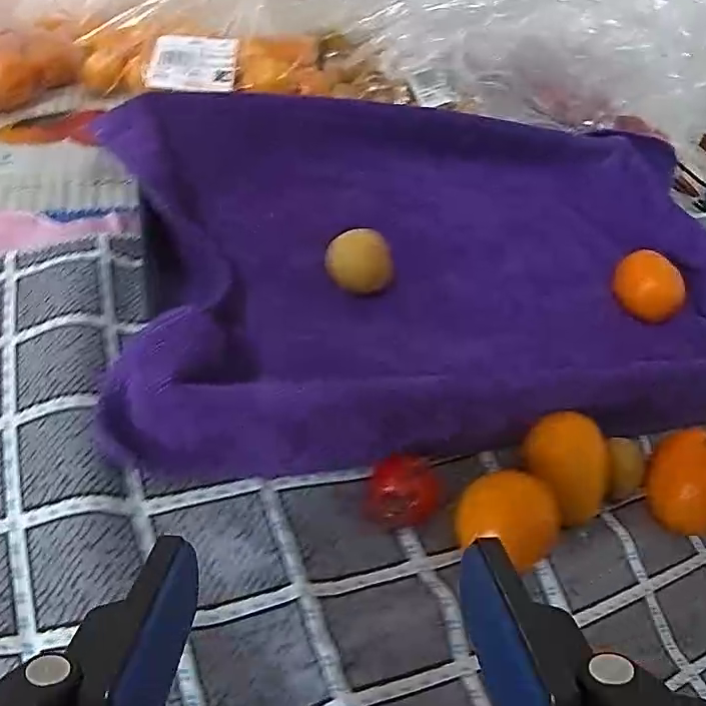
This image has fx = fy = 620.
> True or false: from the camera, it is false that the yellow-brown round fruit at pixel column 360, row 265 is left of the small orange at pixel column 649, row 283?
False
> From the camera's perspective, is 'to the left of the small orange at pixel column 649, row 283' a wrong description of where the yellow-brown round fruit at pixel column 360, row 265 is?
No
